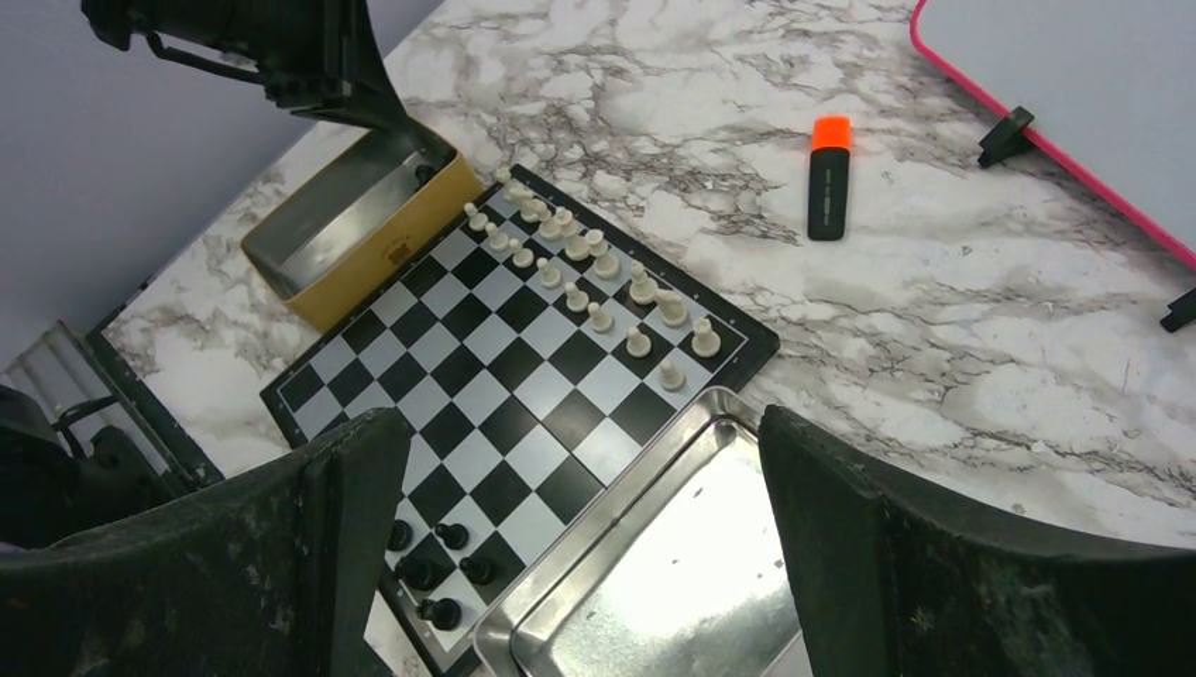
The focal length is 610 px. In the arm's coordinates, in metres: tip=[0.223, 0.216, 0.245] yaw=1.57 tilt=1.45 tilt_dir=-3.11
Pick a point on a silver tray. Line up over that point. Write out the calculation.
Silver tray: pixel (653, 595)
Going straight down, the gripper lands at: (704, 594)
Error right in the image ≈ -0.028 m
Error up in the image ≈ 0.001 m
Image right, in the arm's axes = (cos(yaw), sin(yaw)) = (cos(1.57), sin(1.57)) = (0.001, 1.000)
Image up, in the arm's axes = (-sin(yaw), cos(yaw)) = (-1.000, 0.001)
Move = error right * image right + error up * image up = -0.028 * (0.001, 1.000) + 0.001 * (-1.000, 0.001) = (-0.001, -0.028) m
Goal = tip + move = (0.223, 0.216) + (-0.001, -0.028) = (0.222, 0.188) m
Distance to move = sqrt((-0.001)^2 + (-0.028)^2) = 0.028 m
Lined up before the move (within 0.02 m)? 0.028 >= 0.02, so no
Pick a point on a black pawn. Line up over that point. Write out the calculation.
Black pawn: pixel (450, 532)
Going straight down, the gripper lands at: (704, 594)
Error right in the image ≈ -0.147 m
Error up in the image ≈ 0.040 m
Image right, in the arm's axes = (cos(yaw), sin(yaw)) = (cos(1.57), sin(1.57)) = (0.001, 1.000)
Image up, in the arm's axes = (-sin(yaw), cos(yaw)) = (-1.000, 0.001)
Move = error right * image right + error up * image up = -0.147 * (0.001, 1.000) + 0.040 * (-1.000, 0.001) = (-0.040, -0.147) m
Goal = tip + move = (0.223, 0.216) + (-0.040, -0.147) = (0.183, 0.069) m
Distance to move = sqrt((-0.040)^2 + (-0.147)^2) = 0.152 m
Lined up before the move (within 0.02 m)? 0.152 >= 0.02, so no
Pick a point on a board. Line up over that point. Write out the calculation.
Board: pixel (525, 395)
Going straight down, the gripper lands at: (704, 594)
Error right in the image ≈ -0.105 m
Error up in the image ≈ 0.128 m
Image right, in the arm's axes = (cos(yaw), sin(yaw)) = (cos(1.57), sin(1.57)) = (0.001, 1.000)
Image up, in the arm's axes = (-sin(yaw), cos(yaw)) = (-1.000, 0.001)
Move = error right * image right + error up * image up = -0.105 * (0.001, 1.000) + 0.128 * (-1.000, 0.001) = (-0.128, -0.105) m
Goal = tip + move = (0.223, 0.216) + (-0.128, -0.105) = (0.095, 0.111) m
Distance to move = sqrt((-0.128)^2 + (-0.105)^2) = 0.166 m
Lined up before the move (within 0.02 m)? 0.166 >= 0.02, so no
